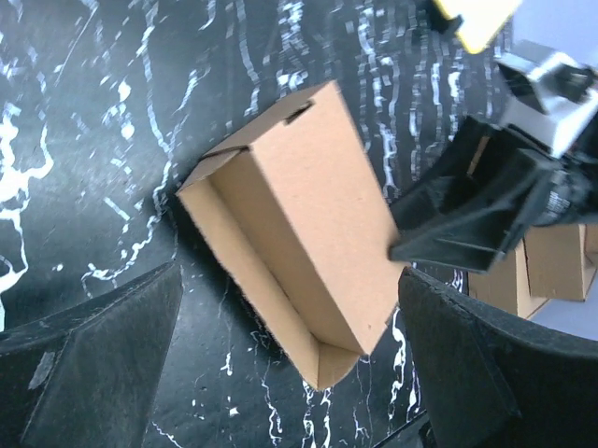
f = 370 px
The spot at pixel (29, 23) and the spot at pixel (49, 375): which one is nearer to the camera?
The spot at pixel (49, 375)
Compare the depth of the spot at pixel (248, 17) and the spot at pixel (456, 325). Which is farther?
The spot at pixel (248, 17)
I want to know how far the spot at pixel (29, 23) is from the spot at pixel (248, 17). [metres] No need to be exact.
About 0.14 m
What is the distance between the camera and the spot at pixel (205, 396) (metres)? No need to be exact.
About 0.24 m
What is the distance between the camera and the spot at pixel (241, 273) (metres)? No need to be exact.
About 0.24 m
